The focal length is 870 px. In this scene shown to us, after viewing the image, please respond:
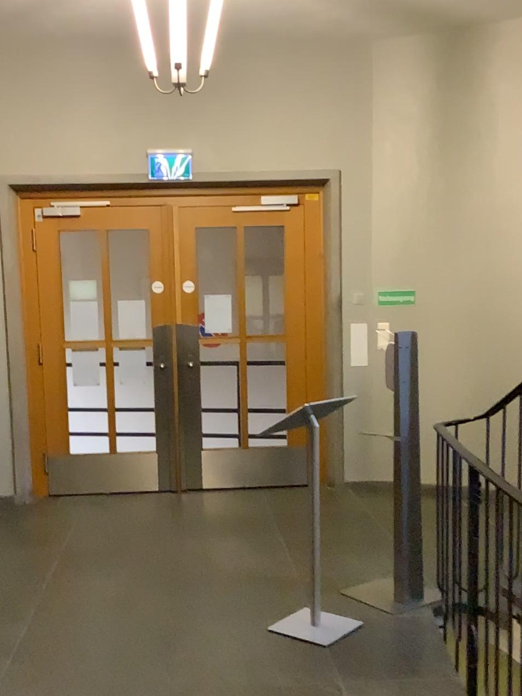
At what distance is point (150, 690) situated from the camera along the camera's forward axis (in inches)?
131

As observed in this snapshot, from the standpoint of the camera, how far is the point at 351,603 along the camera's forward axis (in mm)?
4261

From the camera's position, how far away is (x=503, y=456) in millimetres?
4016

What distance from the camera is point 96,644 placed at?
12.4 feet

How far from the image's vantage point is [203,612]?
4167mm

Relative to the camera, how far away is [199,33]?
4451 millimetres

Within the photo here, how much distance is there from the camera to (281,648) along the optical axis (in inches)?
147
